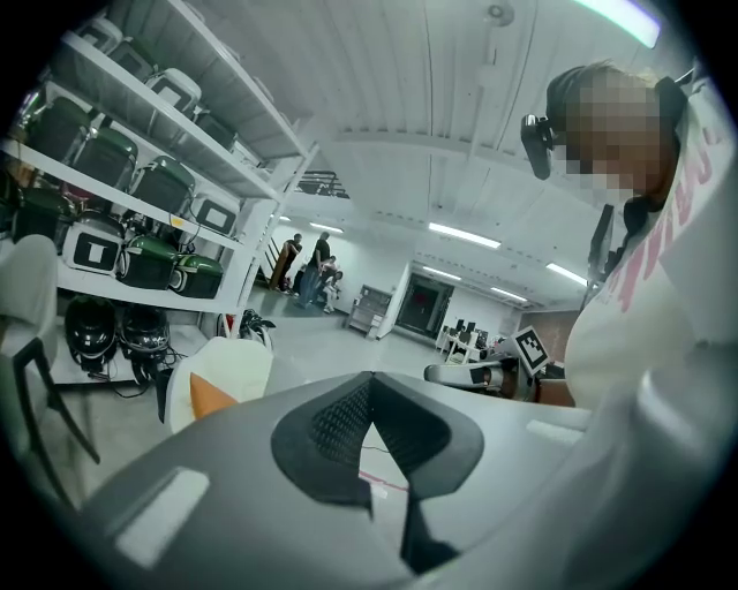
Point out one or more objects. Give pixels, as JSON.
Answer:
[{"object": "pillow", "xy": [208, 396]}]

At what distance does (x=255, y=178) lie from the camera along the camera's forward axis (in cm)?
83.4

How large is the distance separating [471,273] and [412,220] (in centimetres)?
263.2

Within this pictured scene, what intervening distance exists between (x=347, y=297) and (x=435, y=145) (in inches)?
162.32

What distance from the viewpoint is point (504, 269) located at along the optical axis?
381.4cm

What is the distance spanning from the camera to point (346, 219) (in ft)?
16.066

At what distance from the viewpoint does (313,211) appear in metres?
5.007

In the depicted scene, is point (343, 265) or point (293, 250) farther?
point (343, 265)

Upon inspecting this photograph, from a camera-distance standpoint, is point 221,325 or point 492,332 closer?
point 221,325

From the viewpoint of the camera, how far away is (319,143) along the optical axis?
5.871 feet

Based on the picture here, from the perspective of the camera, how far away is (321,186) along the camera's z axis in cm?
461.0

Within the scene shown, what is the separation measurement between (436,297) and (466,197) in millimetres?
3510

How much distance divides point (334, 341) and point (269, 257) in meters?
3.068

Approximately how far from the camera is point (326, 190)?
4555mm

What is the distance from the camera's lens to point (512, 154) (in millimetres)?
1239

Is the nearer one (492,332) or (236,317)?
(236,317)

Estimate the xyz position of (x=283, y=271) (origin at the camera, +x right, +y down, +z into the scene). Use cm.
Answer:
(-236.4, -48.7, 436.7)

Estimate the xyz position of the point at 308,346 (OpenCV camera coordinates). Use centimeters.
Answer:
(-101.2, 91.7, 264.2)
